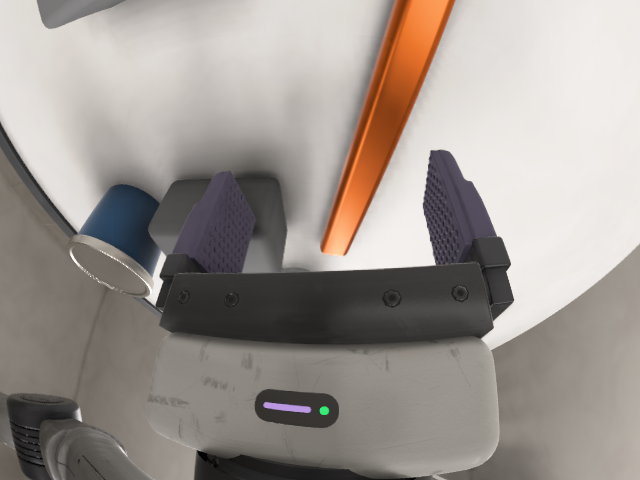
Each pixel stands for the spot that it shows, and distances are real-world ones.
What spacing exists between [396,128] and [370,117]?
0.68 inches

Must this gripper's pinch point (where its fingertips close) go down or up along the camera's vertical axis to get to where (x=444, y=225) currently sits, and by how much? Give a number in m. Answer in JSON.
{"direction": "down", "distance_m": 0.021}

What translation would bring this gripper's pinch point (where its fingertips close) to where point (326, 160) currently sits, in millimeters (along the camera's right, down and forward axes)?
(-1, -31, 57)

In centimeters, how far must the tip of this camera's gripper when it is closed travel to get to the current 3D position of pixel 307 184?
8.0

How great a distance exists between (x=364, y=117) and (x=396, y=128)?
0.066 ft

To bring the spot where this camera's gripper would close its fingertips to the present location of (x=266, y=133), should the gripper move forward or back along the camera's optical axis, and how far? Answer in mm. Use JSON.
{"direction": "forward", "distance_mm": 40}

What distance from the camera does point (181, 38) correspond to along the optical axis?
0.109 m

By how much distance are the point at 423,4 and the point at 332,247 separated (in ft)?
0.664

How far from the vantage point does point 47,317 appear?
171.0 centimetres

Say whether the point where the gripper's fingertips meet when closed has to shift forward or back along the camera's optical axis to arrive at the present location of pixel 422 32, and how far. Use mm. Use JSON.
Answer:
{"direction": "back", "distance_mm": 35}

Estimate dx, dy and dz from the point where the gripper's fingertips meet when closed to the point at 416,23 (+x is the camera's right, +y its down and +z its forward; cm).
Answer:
(4.1, -7.8, -3.9)

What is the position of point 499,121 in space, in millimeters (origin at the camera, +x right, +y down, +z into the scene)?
(126, -83, 142)

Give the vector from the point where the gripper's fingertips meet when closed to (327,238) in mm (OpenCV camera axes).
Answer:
(1, 25, 104)

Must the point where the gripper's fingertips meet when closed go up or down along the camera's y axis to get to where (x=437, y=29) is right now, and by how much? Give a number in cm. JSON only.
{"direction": "up", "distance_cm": 7.7}

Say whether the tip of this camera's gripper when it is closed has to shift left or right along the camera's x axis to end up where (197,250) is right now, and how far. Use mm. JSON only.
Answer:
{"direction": "left", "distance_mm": 53}

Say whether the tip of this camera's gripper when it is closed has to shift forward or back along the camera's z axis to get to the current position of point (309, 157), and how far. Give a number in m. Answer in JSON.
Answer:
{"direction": "forward", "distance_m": 0.055}

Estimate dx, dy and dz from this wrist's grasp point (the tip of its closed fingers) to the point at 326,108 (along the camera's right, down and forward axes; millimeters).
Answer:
(-2, -57, 23)

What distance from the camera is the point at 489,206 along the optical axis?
0.209m

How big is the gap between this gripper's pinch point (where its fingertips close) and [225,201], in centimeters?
5.2

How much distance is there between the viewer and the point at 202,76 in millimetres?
132
